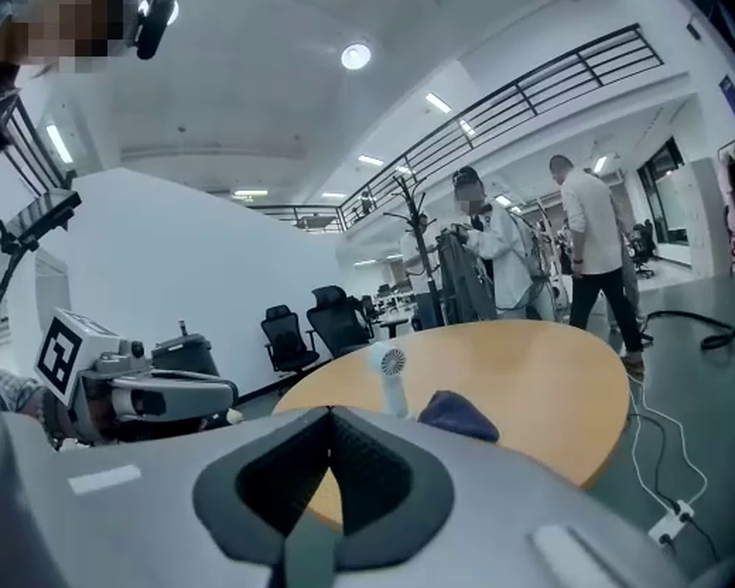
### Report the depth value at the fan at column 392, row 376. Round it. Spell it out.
Thirty-eight centimetres

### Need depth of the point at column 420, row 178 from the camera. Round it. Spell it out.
Three hundred ninety-two centimetres

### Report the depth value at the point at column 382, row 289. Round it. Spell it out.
Six hundred sixty-six centimetres

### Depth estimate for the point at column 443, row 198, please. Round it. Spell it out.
Three hundred fifty-six centimetres

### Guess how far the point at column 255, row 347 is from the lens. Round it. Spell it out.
Two hundred thirty-five centimetres

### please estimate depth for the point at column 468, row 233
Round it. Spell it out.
One hundred twenty-one centimetres

